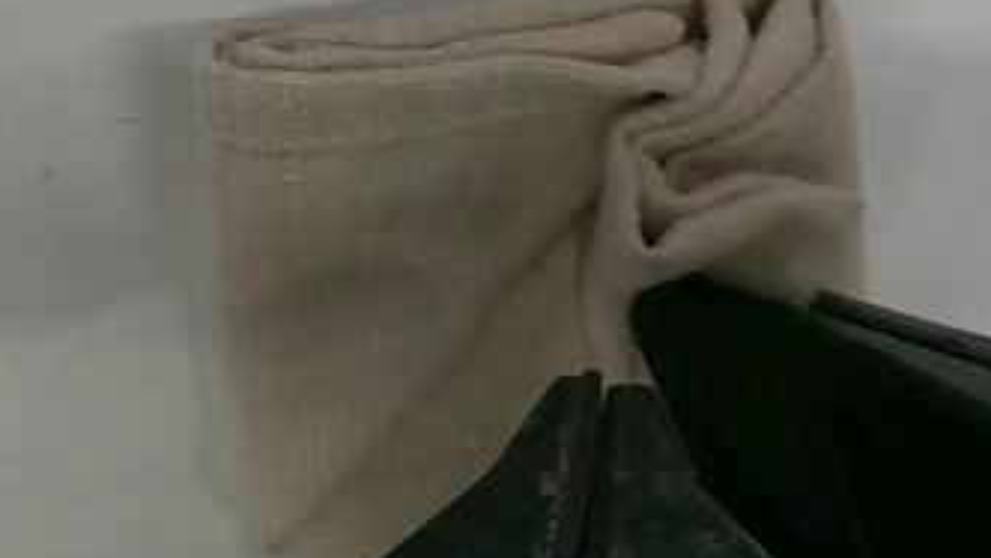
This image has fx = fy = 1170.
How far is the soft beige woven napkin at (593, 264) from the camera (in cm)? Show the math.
Real span ≈ 9.2 cm
Edge pixels: (215, 313), (858, 231)
Span in the image = sqrt((858 - 215)^2 + (313 - 231)^2) = 648 px
Depth = focal length * real span / span in the image = 1170 * 9.2 / 648 = 16.6 cm
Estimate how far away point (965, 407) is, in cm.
14.0
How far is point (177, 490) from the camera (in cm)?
17.1
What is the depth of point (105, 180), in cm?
14.7
